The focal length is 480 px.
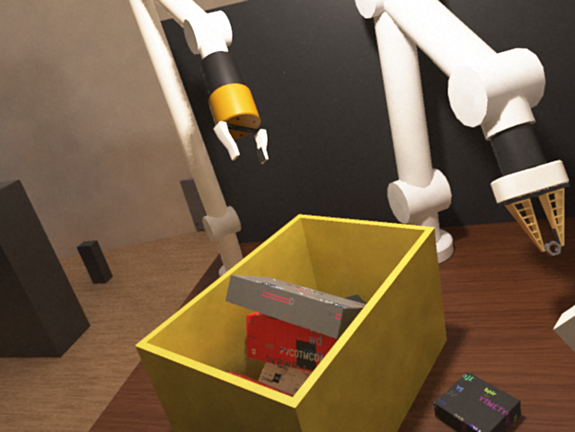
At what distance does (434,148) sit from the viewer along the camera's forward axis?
109.2 centimetres

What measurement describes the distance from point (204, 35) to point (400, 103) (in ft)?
1.265

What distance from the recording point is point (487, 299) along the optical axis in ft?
2.918

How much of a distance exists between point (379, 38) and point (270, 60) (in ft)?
0.959

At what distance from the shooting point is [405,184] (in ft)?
3.254

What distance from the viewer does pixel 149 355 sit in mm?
617

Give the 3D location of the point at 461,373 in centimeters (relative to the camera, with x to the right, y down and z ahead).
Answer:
(27.4, 24.6, 74.5)

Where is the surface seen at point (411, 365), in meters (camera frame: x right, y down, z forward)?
(0.182, 0.220, 0.699)

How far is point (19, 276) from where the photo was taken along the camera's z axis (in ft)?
7.213

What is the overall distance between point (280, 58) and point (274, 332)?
25.50 inches

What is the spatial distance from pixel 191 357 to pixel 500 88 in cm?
58.3

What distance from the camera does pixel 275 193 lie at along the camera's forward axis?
1.252 metres

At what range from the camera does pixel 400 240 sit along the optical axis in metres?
0.768

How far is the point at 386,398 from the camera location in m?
0.640

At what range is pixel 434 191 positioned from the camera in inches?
38.79

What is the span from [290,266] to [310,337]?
20.5cm

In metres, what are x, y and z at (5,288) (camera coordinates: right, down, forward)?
(-1.283, 0.330, 2.245)
